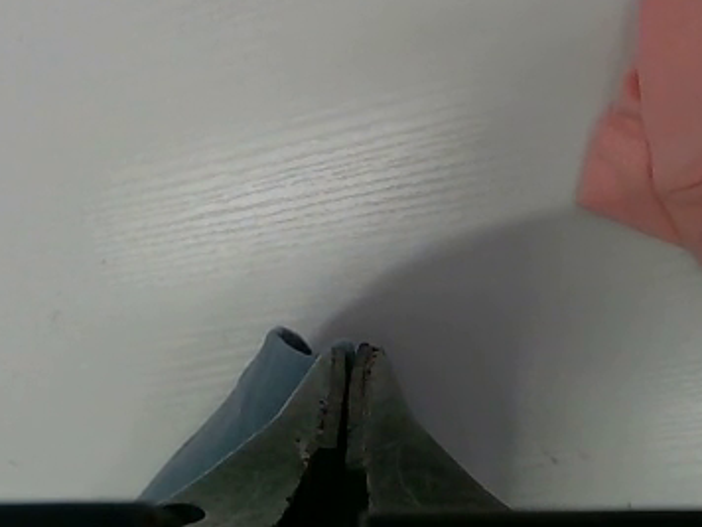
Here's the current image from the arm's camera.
1. What's the range from the camera to point x=551, y=168? A rough figure will do.
approx. 236 mm
2. What's the range from the camera to point x=217, y=498? A rough figure will do.
approx. 80 mm
3. What's the range from the camera to point x=551, y=439? A rough figure will do.
approx. 254 mm
4. What's the range from the camera to point x=68, y=389? A rough figure will do.
approx. 313 mm
5. What's the range from the camera to point x=405, y=237? A rough figure will do.
approx. 255 mm
6. What's the range from the camera to point x=176, y=137? A rough figure will do.
approx. 274 mm
7. the depth at point x=306, y=427? A rough figure will do.
approx. 103 mm
